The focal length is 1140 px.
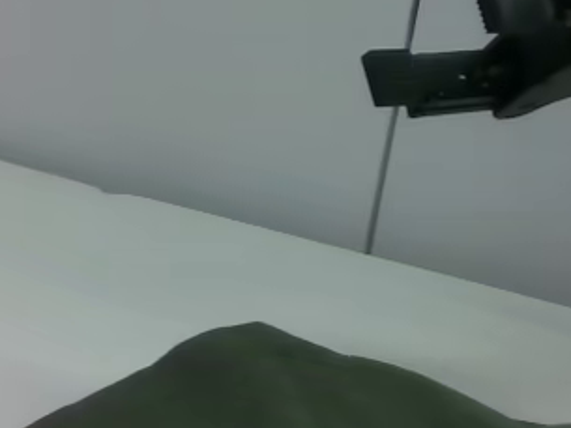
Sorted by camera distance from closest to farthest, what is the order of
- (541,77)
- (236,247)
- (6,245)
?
(541,77)
(6,245)
(236,247)

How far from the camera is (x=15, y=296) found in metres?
0.573

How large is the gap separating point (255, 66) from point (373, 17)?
0.333 ft

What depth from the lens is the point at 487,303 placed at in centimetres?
74.7

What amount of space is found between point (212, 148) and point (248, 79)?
0.064m

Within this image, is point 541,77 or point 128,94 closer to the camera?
point 541,77

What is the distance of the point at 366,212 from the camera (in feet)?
2.893

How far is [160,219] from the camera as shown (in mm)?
818

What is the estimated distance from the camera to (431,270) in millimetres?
866

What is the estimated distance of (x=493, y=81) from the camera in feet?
1.246

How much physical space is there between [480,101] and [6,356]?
23.3 centimetres

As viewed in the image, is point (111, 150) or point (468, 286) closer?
point (468, 286)

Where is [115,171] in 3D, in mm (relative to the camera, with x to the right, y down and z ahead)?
(-143, -36, 953)

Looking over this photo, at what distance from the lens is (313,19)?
0.880 m

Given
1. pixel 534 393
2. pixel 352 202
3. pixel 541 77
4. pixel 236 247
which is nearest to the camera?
pixel 541 77

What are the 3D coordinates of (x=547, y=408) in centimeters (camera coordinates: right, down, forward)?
(12.5, 9.3, 55.8)

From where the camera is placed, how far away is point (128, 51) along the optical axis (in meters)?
0.937

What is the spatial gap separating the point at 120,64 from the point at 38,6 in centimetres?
9.2

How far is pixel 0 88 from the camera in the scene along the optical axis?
98.2 cm

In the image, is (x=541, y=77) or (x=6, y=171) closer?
(x=541, y=77)

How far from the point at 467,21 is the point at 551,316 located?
231 millimetres

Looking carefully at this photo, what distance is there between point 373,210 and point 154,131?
196mm

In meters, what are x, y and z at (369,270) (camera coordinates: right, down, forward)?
(0.057, 0.038, 0.782)
